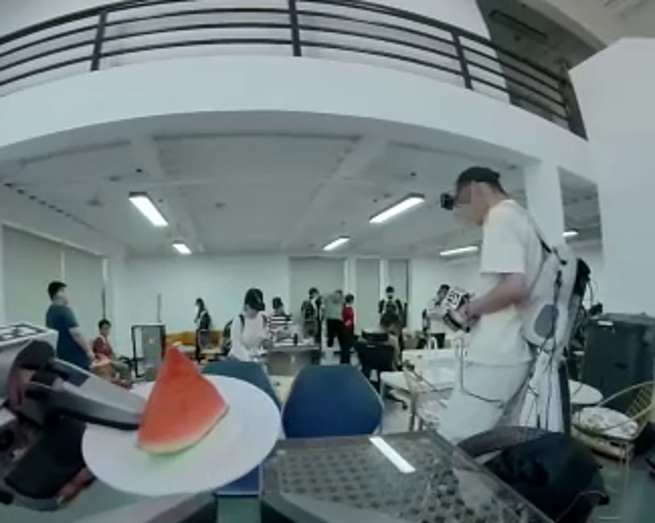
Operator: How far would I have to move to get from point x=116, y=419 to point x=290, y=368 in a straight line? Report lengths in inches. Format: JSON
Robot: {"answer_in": 182.0}
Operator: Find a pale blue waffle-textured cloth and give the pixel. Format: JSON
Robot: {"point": null}
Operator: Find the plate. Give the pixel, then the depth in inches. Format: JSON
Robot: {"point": [237, 439], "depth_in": 7.3}
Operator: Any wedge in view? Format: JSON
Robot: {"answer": true}
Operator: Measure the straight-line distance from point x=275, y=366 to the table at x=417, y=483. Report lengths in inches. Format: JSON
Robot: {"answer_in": 158.8}
